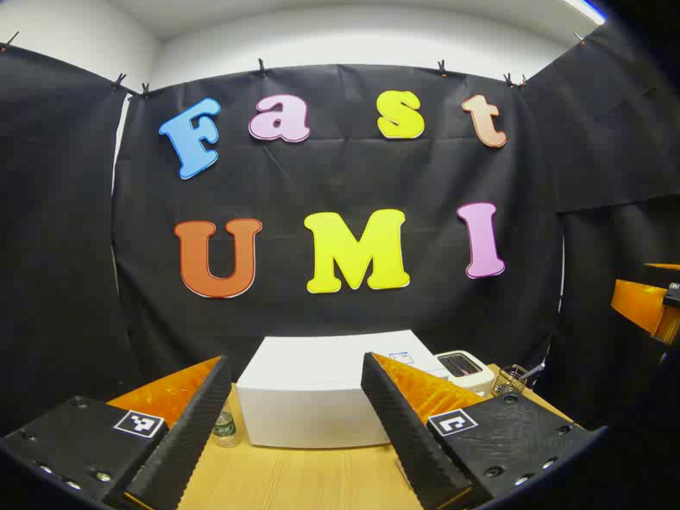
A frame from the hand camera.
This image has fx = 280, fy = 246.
Can you tell how far the spot at pixel (297, 379) is from the camera? (Unit: centimetres)
45.0 cm
what is distance of the spot at pixel (302, 224) to the camera
(Unit: centimetres)
84.4 cm
Hey, which is nearer the camera, the spot at pixel (271, 47) or the spot at pixel (93, 380)?
the spot at pixel (93, 380)
is the spot at pixel (341, 393) more distant from the lens than the spot at pixel (423, 186)
Reply YES or NO.
NO
Between the spot at pixel (187, 255) and the spot at pixel (93, 380), how far is it? (Unit: centimetres)
64.2 cm
Less than 100 cm from the camera: is that where the spot at pixel (187, 255) is? Reply YES or NO.
YES
